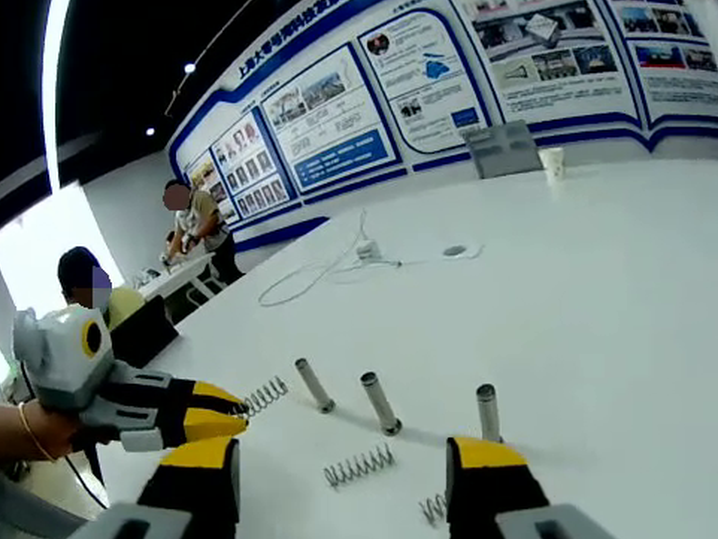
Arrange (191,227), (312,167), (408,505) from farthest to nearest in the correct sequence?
(312,167) → (191,227) → (408,505)

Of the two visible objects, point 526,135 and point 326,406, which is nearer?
point 326,406

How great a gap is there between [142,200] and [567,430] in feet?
16.941

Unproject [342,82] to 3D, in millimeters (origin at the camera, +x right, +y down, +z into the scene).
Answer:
(-114, -1509, 2209)

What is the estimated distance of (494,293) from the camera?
35.1cm

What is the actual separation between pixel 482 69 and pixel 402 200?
4.475 ft

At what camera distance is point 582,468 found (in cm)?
12.6

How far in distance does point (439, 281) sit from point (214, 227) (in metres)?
2.383

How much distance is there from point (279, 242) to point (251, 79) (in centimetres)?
193.6

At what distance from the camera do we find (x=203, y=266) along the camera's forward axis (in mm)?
2162

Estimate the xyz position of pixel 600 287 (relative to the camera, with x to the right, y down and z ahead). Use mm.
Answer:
(267, 14, 270)

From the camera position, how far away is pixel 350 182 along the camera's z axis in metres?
2.712

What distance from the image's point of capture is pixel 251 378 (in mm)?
374

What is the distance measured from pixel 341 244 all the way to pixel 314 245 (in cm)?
14.4

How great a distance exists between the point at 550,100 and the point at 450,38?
29.93 inches

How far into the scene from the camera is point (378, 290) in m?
0.484

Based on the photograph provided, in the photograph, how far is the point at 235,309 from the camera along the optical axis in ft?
2.218

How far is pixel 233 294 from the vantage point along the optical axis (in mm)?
794

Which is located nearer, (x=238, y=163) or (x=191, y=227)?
(x=191, y=227)

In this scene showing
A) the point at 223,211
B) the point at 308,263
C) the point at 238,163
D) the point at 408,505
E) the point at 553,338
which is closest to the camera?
the point at 408,505

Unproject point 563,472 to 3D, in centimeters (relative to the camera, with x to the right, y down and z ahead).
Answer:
(12.8, 12.0, 13.1)

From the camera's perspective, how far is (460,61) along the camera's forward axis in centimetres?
168.3

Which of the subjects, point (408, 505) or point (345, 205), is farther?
point (345, 205)
